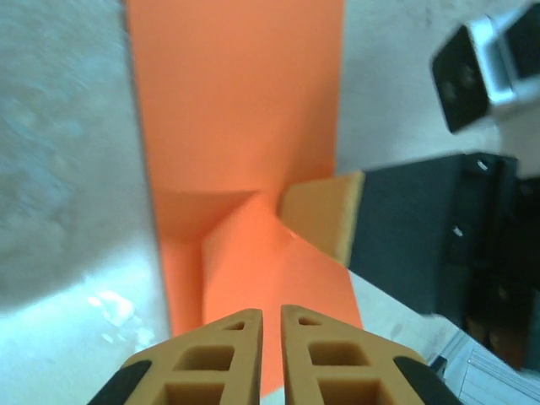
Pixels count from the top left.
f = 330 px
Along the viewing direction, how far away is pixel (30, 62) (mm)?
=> Approx. 77 mm
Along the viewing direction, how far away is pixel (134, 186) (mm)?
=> Approx. 102 mm
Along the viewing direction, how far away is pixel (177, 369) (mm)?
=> Approx. 65 mm
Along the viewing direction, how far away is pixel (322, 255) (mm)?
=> Approx. 183 mm
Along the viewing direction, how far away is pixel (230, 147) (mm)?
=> Approx. 122 mm
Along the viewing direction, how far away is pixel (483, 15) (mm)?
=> Approx. 249 mm
